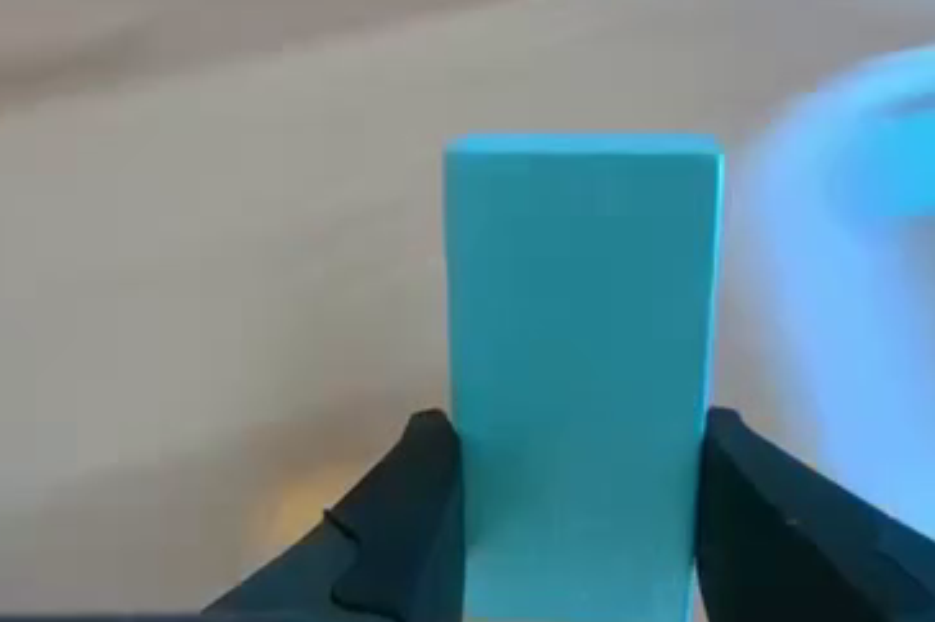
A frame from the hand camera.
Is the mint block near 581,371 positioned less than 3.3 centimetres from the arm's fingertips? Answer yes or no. yes
